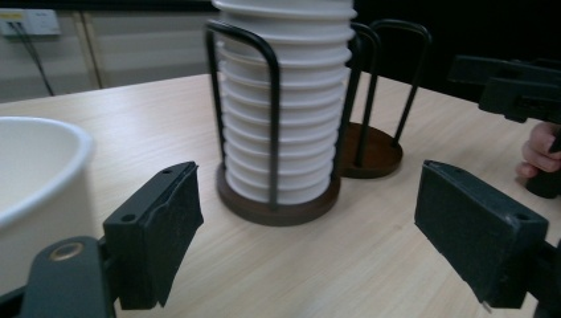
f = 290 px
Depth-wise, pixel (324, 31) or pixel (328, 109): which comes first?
pixel (324, 31)

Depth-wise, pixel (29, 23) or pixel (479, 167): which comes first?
pixel (479, 167)

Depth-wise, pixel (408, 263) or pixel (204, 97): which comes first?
pixel (408, 263)

